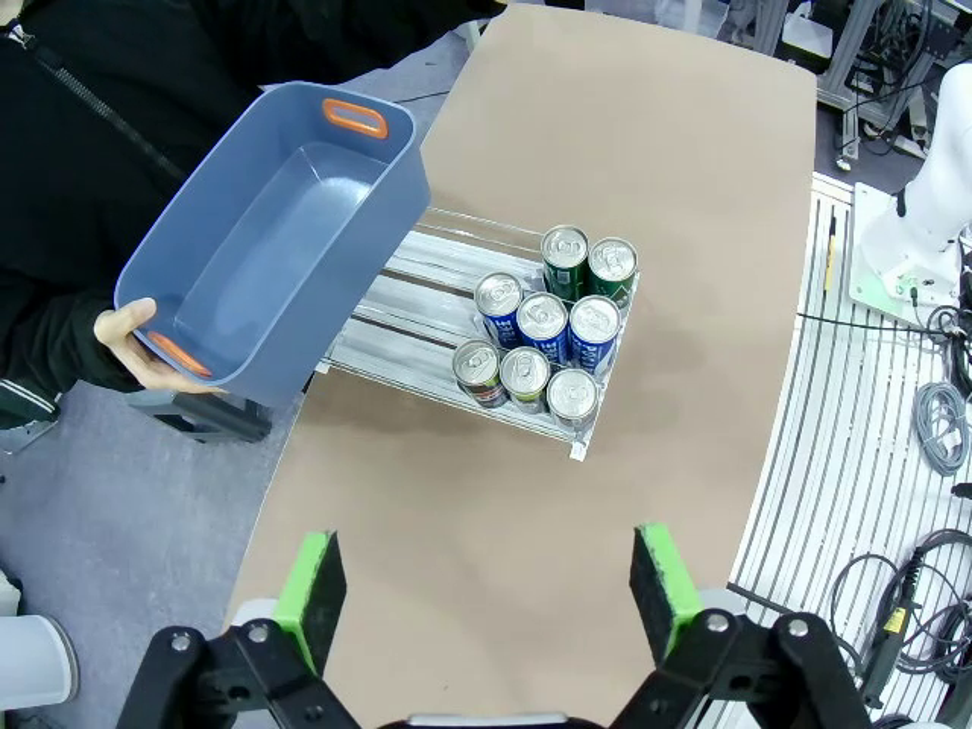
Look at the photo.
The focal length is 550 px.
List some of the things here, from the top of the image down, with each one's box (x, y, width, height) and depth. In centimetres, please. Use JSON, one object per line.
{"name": "green soda can", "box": [541, 225, 47, 79], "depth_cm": 56.6}
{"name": "green soda can", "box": [588, 237, 50, 71], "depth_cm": 55.4}
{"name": "blue soda can", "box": [474, 273, 48, 76], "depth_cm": 56.4}
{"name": "blue soda can", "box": [516, 293, 52, 71], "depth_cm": 55.0}
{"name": "blue soda can", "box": [570, 295, 51, 82], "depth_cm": 54.0}
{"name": "silver soda can", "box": [453, 340, 54, 69], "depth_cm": 56.5}
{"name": "silver soda can", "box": [500, 346, 51, 69], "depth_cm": 55.4}
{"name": "silver soda can", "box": [547, 369, 51, 62], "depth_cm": 54.1}

